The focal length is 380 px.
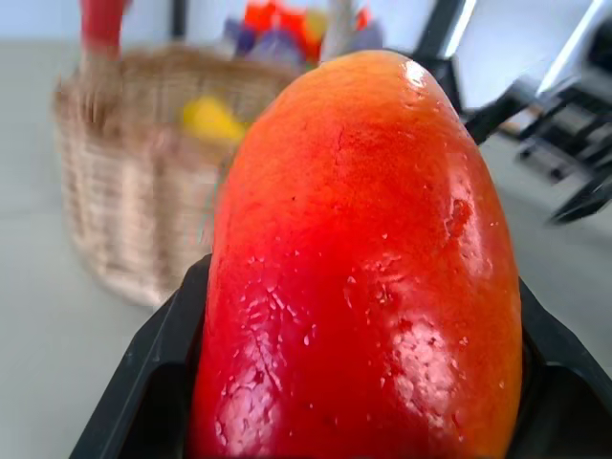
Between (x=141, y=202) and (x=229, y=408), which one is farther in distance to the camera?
(x=141, y=202)

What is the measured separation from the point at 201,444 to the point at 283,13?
0.752 meters

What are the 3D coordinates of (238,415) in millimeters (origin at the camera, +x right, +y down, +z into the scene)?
(-10, 26, 54)

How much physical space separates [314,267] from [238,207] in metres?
0.017

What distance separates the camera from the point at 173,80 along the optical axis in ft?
0.940

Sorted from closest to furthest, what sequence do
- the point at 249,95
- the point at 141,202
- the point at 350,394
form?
the point at 350,394 → the point at 141,202 → the point at 249,95

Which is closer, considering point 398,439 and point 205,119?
point 398,439

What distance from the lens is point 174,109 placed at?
0.291 metres

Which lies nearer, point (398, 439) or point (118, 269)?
point (398, 439)

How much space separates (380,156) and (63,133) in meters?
0.179

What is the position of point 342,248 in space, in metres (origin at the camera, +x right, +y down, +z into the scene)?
(0.005, 0.002, 0.054)

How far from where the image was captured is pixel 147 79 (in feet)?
0.884

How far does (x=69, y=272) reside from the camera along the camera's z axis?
0.222 metres

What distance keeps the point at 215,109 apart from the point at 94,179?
11.0 centimetres

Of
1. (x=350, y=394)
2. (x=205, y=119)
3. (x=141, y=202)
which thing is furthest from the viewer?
(x=205, y=119)

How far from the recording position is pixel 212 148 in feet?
0.524

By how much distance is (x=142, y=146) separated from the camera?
0.159m

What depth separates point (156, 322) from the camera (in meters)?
0.065

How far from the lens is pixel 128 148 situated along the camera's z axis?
0.160 m

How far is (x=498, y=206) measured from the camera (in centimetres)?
6.5

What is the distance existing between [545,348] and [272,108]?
0.064 meters

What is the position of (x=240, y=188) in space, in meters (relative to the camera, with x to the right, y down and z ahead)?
(-0.011, -0.007, 0.064)

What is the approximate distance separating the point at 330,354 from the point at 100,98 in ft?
0.515
